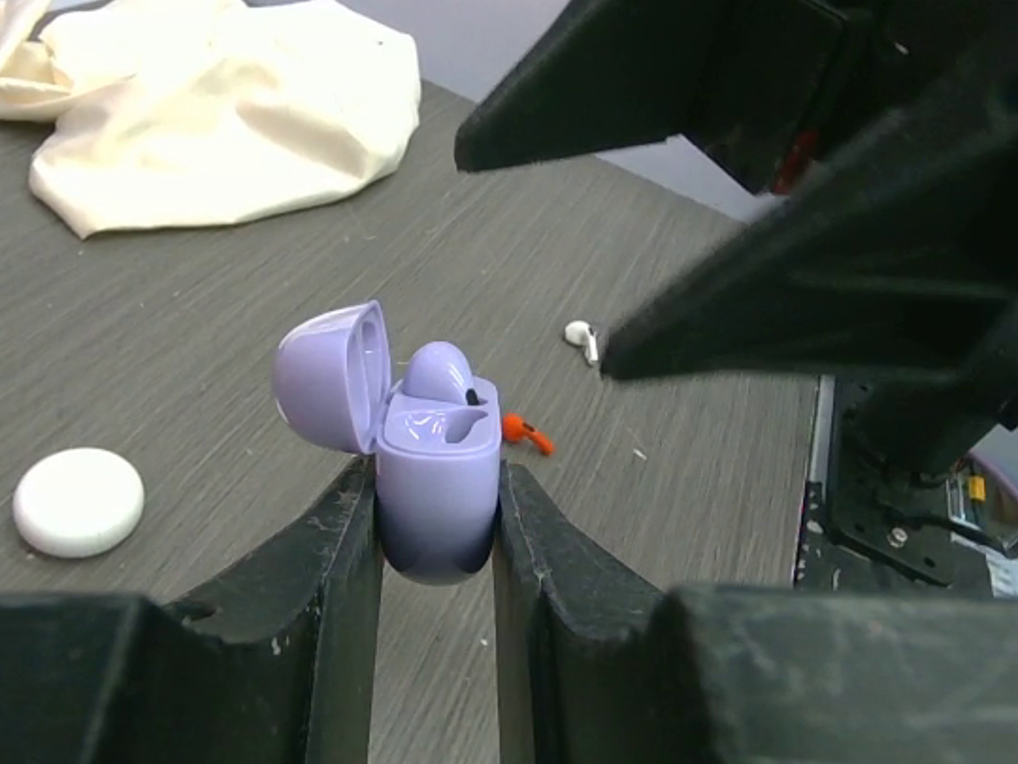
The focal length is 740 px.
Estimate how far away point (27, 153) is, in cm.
48.4
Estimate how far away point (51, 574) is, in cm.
29.0
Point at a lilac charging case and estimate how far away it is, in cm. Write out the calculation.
Pixel: (436, 444)
Edges: (325, 315), (491, 542)
Size in the image = sqrt((491 - 325)**2 + (542 - 315)**2) = 281 px
Real size ~ 4.6 cm
Depth = focal length * real size / size in the image = 740 * 4.6 / 281 = 12.1 cm
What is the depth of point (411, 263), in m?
0.499
